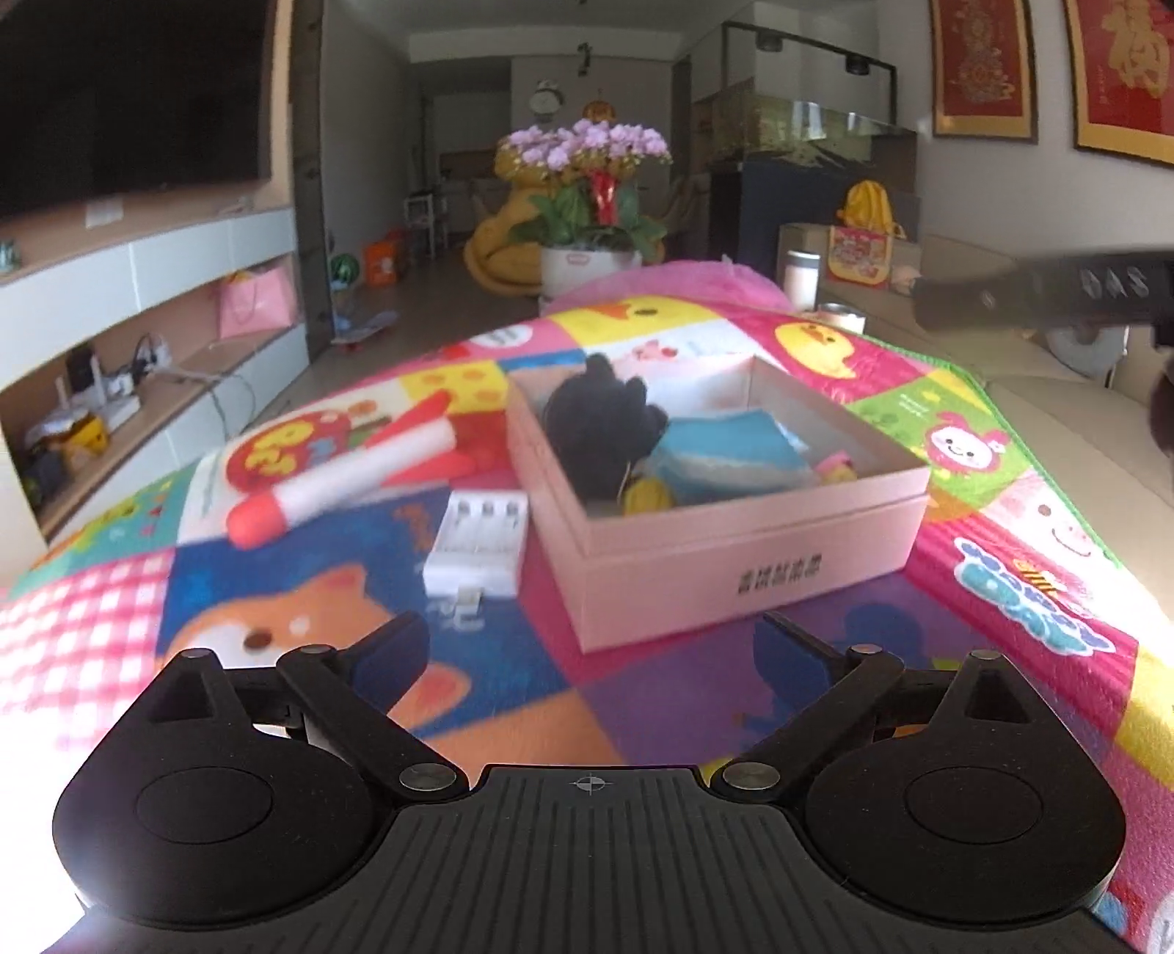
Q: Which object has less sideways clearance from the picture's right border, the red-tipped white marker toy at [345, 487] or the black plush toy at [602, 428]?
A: The black plush toy.
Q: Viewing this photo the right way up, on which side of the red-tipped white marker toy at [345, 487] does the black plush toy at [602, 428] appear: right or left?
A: Right.
